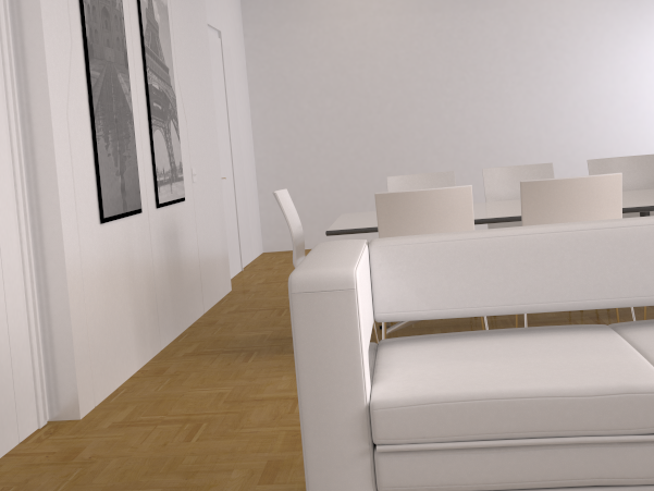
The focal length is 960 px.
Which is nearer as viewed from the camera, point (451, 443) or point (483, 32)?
point (451, 443)

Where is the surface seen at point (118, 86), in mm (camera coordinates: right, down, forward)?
(-1195, -907, 5417)

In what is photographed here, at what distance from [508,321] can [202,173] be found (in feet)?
9.18

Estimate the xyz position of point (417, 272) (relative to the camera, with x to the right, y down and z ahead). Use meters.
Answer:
(0.29, 0.09, 3.13)

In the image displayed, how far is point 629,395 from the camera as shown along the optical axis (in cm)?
248

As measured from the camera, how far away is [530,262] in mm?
3096

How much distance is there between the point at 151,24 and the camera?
6.25m

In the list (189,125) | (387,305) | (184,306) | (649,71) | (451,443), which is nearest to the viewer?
(451,443)

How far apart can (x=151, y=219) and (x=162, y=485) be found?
271cm

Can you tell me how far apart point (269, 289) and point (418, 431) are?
584 centimetres

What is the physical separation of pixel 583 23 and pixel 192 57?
17.1ft

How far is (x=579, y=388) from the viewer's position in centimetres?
250

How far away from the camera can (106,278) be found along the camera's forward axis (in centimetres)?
504

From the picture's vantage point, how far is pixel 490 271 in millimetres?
3105

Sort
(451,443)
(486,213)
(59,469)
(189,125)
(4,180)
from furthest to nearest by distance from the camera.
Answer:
(189,125), (486,213), (4,180), (59,469), (451,443)

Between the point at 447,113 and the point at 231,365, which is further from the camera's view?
the point at 447,113

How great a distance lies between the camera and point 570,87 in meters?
10.9

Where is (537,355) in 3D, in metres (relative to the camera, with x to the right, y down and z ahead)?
(0.60, 0.31, 2.83)

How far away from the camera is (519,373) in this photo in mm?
2642

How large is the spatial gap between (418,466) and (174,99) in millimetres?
4686

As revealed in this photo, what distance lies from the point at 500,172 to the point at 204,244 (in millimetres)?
2321

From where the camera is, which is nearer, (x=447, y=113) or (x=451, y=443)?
(x=451, y=443)

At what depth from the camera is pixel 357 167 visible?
11177 millimetres
